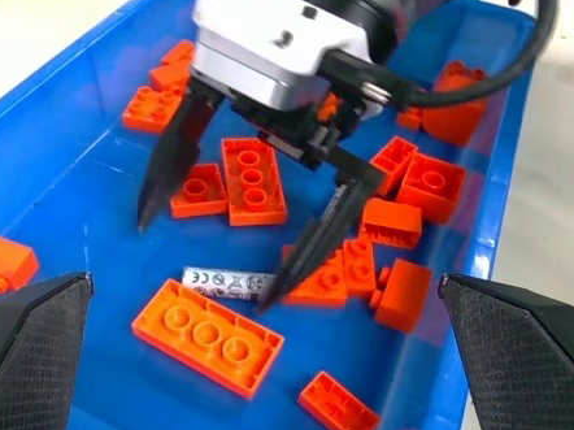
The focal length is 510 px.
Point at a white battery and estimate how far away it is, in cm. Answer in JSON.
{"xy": [213, 282], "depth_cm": 23.7}
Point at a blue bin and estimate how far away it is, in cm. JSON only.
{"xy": [46, 169], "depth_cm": 27.6}
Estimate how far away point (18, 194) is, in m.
0.262
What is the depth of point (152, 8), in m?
0.314
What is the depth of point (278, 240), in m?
0.267
